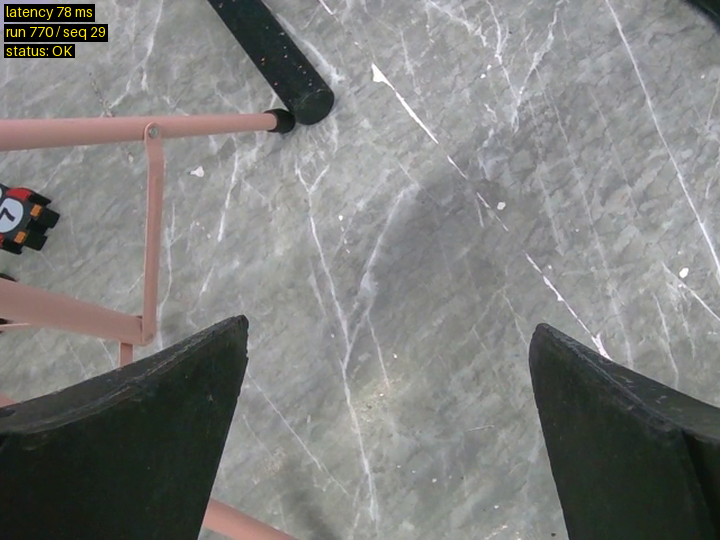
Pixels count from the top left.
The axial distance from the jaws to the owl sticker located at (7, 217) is 207 mm.
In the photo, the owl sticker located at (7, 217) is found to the left of the gripper.
